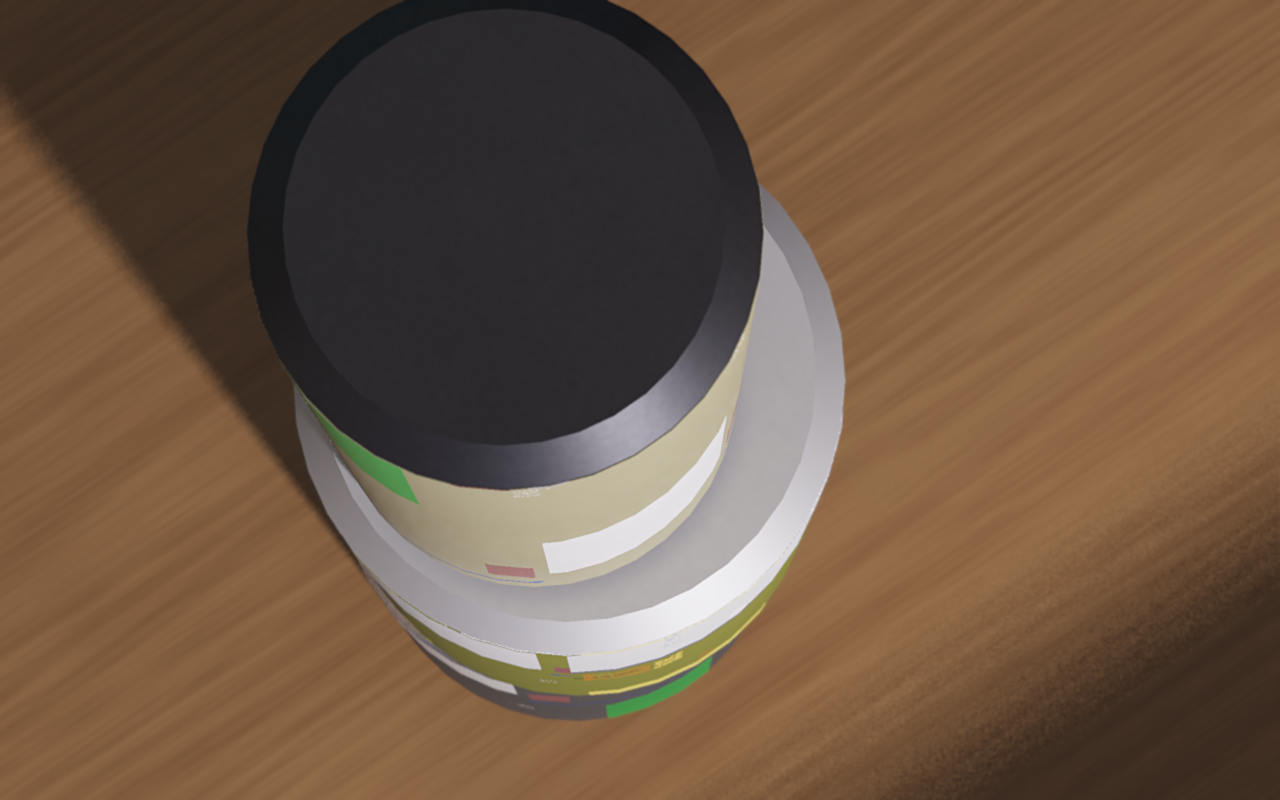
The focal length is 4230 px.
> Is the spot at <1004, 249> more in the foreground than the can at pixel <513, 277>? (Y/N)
N
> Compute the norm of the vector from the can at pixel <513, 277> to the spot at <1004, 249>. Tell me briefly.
368 mm or so.
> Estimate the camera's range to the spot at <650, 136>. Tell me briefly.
Somewhere near 431 mm.
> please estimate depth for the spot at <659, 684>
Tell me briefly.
I'd estimate 714 mm.
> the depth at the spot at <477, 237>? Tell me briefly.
That's 430 mm.
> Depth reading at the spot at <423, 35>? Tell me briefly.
The spot at <423, 35> sits about 432 mm away.
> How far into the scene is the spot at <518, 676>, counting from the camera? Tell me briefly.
About 631 mm.
